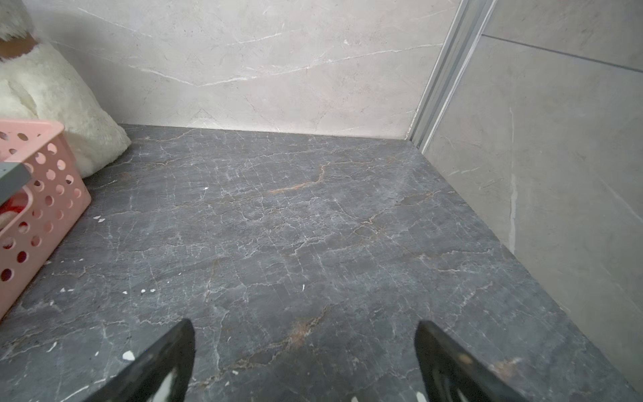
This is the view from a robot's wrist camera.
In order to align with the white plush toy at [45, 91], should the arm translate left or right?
Left

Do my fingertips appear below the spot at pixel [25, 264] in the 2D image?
Yes

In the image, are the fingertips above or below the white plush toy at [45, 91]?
Below

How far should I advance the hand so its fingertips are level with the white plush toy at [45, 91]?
6.9 inches

